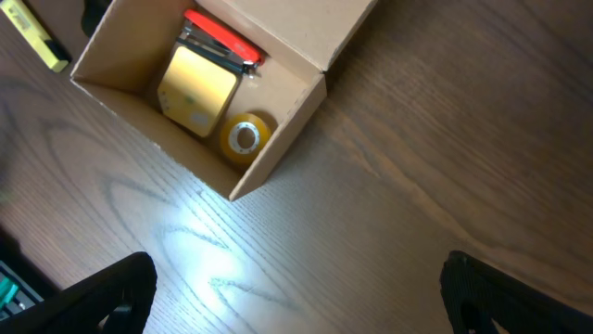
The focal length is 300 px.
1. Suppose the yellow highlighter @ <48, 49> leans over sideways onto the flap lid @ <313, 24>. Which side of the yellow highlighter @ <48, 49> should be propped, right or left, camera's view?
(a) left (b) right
(b) right
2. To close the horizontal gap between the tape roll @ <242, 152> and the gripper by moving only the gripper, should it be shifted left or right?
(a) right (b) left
(b) left
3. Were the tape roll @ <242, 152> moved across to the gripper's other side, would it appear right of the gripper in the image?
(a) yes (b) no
(a) yes
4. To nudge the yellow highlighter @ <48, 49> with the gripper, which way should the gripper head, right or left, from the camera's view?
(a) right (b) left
(b) left
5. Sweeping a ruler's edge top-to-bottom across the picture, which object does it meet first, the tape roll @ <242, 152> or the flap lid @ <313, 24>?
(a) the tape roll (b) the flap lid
(b) the flap lid
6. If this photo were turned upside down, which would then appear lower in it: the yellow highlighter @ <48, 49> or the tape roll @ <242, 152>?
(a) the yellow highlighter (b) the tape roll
(a) the yellow highlighter
